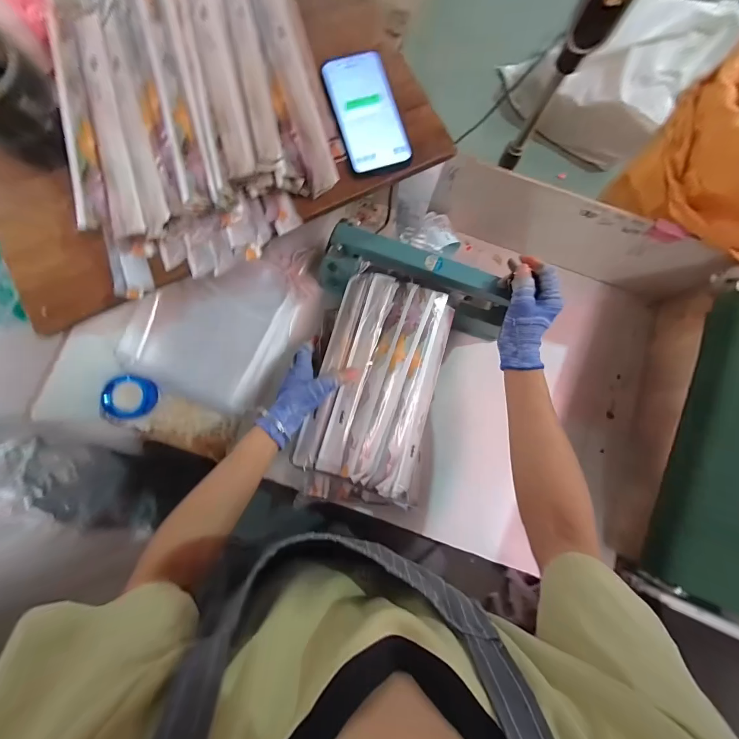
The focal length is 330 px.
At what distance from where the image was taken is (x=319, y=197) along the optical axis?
39.9 cm

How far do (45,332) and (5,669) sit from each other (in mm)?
312

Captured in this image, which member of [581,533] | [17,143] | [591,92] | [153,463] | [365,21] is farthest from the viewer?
[591,92]

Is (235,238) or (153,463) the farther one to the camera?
(153,463)

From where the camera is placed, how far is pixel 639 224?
44.3 cm

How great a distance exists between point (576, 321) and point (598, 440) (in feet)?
0.667

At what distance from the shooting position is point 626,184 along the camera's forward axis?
0.565m

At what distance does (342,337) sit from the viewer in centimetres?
44.1

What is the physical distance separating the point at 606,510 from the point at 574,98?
125.3 centimetres

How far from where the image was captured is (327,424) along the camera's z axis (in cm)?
41.5

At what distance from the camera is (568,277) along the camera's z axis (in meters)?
0.575

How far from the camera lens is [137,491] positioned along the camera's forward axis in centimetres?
69.2

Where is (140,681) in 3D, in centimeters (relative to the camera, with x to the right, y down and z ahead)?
(-12.2, 16.7, 17.4)

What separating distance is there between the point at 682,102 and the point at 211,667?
78.7cm

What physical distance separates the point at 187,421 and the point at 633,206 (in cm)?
81.2

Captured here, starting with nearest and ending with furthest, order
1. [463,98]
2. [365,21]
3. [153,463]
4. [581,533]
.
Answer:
[581,533] < [365,21] < [153,463] < [463,98]

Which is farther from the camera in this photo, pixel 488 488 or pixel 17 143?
pixel 488 488

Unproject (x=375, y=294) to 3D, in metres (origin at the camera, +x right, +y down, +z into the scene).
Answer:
(0.008, -0.102, 0.445)

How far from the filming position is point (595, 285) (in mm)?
566

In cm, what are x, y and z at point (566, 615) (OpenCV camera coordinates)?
(15.3, 19.1, 25.4)

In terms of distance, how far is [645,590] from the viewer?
36.9 centimetres

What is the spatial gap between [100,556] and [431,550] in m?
0.577

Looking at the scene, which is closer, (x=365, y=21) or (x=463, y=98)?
(x=365, y=21)
